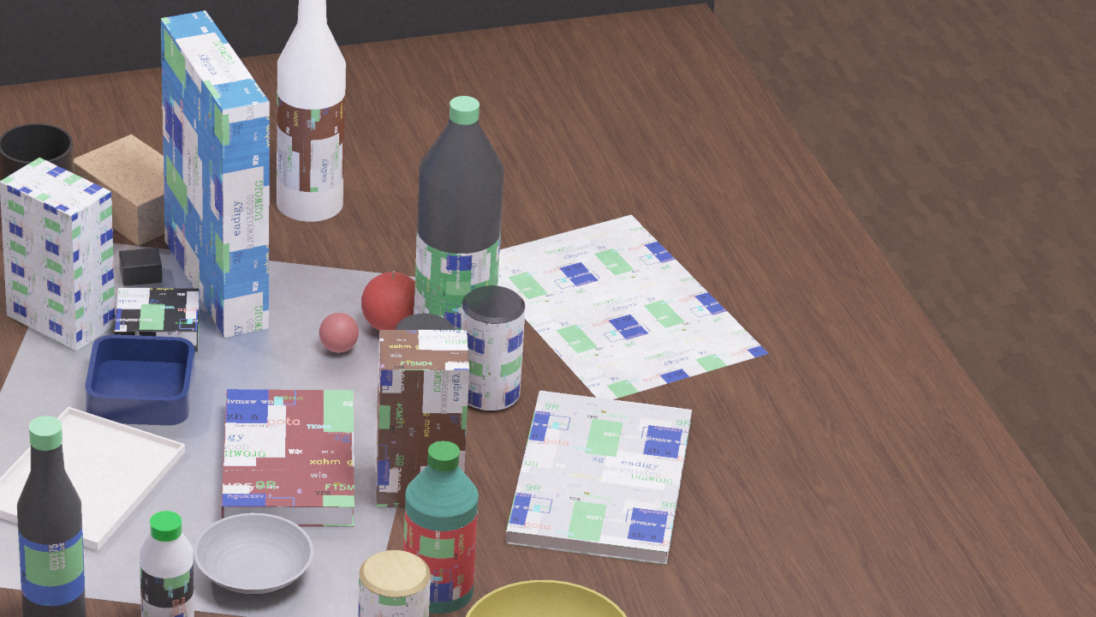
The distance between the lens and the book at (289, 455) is 324 centimeters.
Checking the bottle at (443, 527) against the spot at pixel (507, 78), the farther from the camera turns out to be the spot at pixel (507, 78).
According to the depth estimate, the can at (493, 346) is 331 centimeters from the camera.
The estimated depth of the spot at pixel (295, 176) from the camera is 360 centimeters.
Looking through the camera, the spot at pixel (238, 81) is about 332 centimeters away.
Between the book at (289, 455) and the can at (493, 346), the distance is 24 centimeters.
